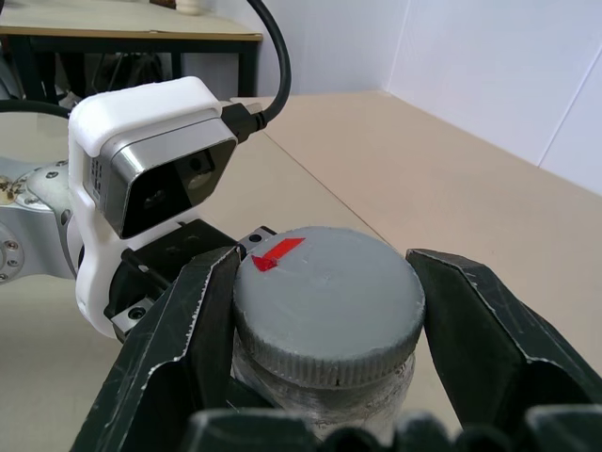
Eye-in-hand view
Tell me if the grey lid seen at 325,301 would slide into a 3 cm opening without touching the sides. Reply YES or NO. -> NO.
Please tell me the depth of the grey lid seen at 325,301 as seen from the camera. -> The grey lid seen at 325,301 sits about 3.5 in away.
